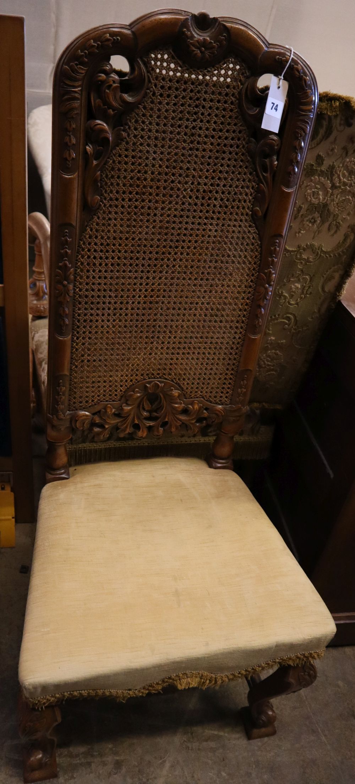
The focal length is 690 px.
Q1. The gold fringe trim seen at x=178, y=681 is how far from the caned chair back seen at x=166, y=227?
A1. about 764 millimetres

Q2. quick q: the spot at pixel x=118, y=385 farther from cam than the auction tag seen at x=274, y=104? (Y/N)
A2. Y

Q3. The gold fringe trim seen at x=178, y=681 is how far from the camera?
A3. about 1131 millimetres

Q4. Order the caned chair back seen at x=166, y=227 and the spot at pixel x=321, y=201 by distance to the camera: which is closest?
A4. the caned chair back seen at x=166, y=227

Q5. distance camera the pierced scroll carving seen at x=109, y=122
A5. about 1075 millimetres

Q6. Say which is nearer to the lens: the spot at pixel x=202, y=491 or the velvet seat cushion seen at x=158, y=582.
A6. the velvet seat cushion seen at x=158, y=582

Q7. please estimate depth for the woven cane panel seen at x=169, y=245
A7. about 1204 millimetres

